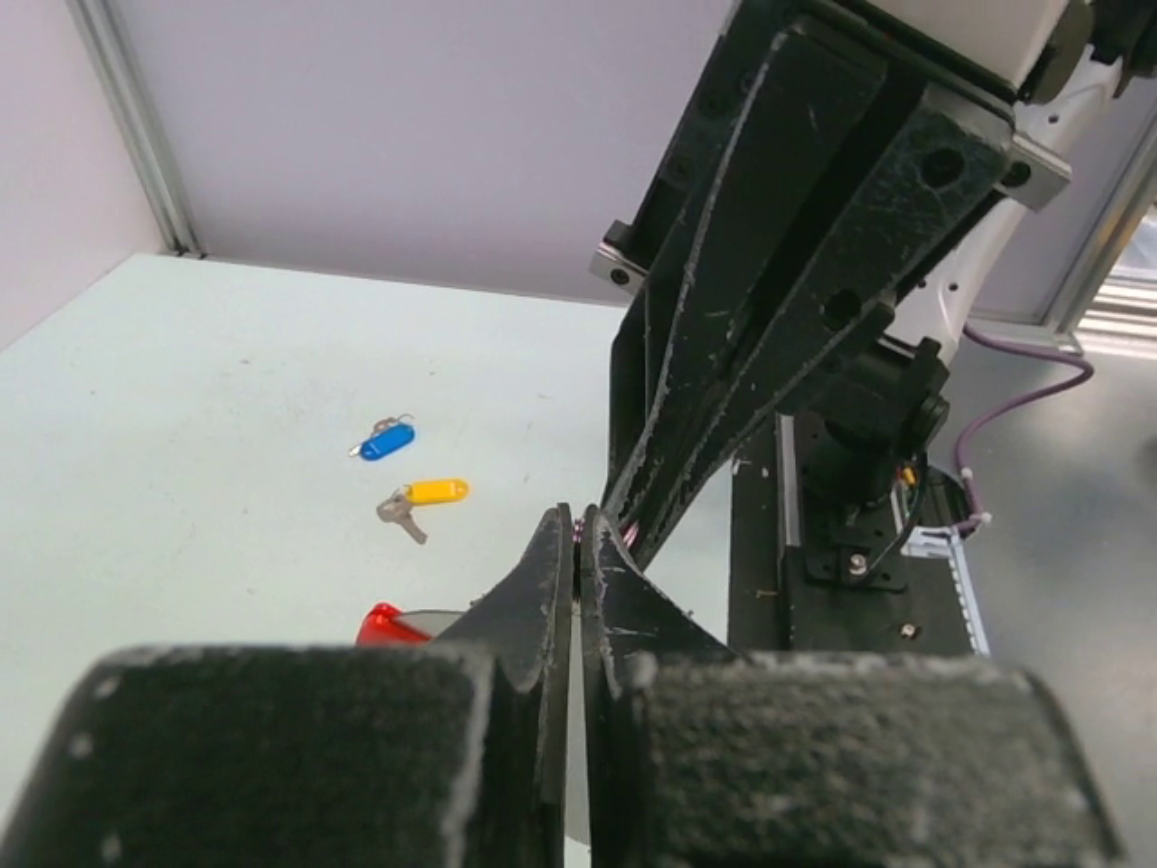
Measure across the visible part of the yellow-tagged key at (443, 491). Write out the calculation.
True size ≈ 4.9 cm
Opposite edges: (406, 495), (469, 489)
Size in pixels = √((469 - 406)² + (495 - 489)²) = 63 px
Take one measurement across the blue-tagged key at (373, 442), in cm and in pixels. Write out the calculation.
True size ≈ 5.5 cm
Opposite edges: (349, 455), (409, 425)
Size in pixels = √((409 - 349)² + (455 - 425)²) = 67 px
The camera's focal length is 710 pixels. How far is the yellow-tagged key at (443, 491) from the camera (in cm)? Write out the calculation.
Depth = focal length × true size / size in pixels = 710 × 4.9 / 63 = 55.2 cm
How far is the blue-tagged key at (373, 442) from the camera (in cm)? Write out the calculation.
Depth = focal length × true size / size in pixels = 710 × 5.5 / 67 = 58.3 cm
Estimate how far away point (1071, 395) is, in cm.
66.8
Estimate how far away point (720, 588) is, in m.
0.500
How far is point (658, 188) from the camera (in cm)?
19.0
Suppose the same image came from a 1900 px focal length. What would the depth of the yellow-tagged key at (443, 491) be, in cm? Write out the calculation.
Depth = focal length × true size / size in pixels = 1900 × 4.9 / 63 = 147.8 cm
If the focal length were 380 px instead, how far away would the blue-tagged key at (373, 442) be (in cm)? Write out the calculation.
Depth = focal length × true size / size in pixels = 380 × 5.5 / 67 = 31.2 cm
